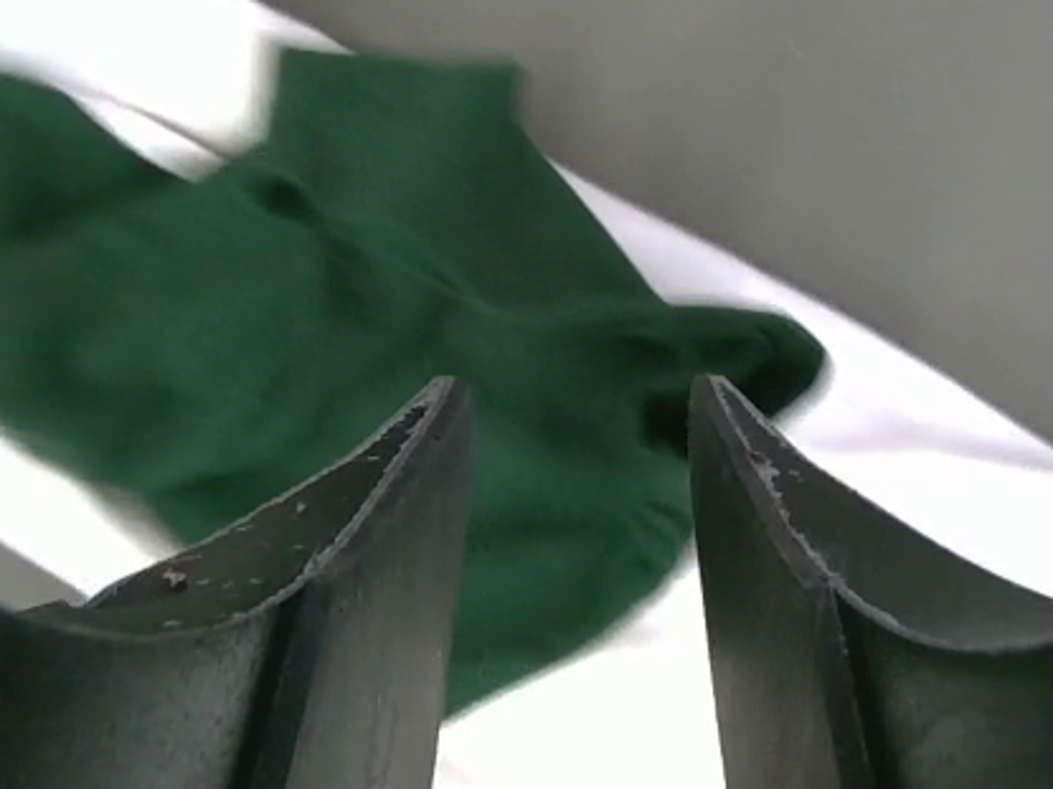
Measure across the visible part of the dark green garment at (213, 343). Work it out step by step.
Actual size ≈ 11.7 cm
Edge pixels: (142, 498), (344, 58)
Apparent size = √((344 − 142)² + (498 − 58)²) = 484 px
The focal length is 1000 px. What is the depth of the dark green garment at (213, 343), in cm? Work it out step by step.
Depth = focal length × actual size / apparent size = 1000 × 11.7 / 484 = 24.2 cm
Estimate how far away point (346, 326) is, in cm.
23.5
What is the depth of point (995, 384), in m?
0.278
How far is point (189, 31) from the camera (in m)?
0.264
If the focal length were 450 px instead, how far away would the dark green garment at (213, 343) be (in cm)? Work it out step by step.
Depth = focal length × actual size / apparent size = 450 × 11.7 / 484 = 10.9 cm
